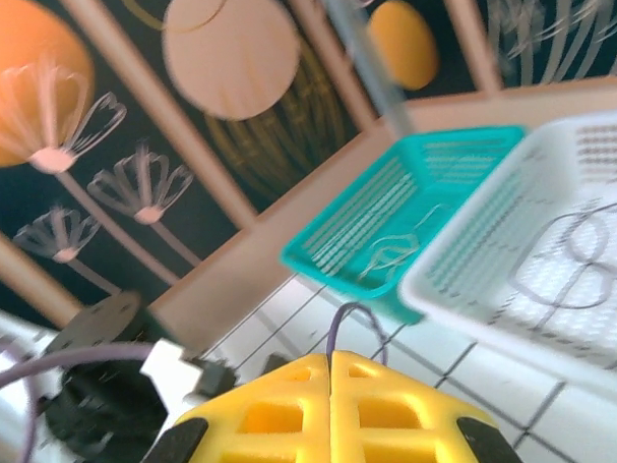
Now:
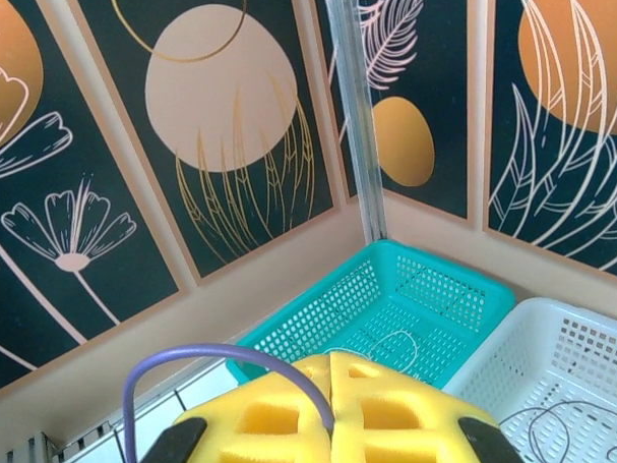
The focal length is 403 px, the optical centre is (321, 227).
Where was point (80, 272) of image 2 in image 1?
[159, 221]
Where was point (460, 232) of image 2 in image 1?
[480, 105]
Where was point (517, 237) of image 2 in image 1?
[531, 84]
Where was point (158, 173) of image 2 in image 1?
[197, 128]
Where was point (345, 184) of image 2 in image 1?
[369, 108]
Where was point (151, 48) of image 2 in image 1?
[160, 26]
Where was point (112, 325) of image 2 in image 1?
[196, 264]
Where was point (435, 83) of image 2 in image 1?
out of view
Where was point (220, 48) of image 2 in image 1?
[218, 11]
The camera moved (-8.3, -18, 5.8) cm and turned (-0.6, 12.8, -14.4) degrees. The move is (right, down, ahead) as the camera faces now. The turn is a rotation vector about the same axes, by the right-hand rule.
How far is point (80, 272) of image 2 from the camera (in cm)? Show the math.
In image 1: (159, 221)
Lens distortion: small
Without the rotation = (159, 221) rotated by (0.6, -12.8, 14.4) degrees = (51, 158)
Parallax in y = 158 - 272 = -114 px
Pixels from centre = 158 - 227 = -69 px
Depth = (focal length · move down - pixels from centre · move ahead) / parallax = (403 · (-18) - (-69) · 5.8) / (-114) = (-7254 - (-400.2)) / (-114) = -6853.8 / (-114) = 60.1 cm
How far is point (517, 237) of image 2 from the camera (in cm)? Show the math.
In image 1: (531, 84)
Lens distortion: small
Without the rotation = (531, 84) rotated by (0.6, -12.8, 14.4) degrees = (454, 134)
Parallax in y = 134 - 237 = -103 px
Pixels from centre = 134 - 227 = -93 px
Depth = (focal length · move down - pixels from centre · move ahead) / parallax = (403 · (-18) - (-93) · 5.8) / (-103) = (-7254 - (-539.4)) / (-103) = -6714.6 / (-103) = 65.2 cm
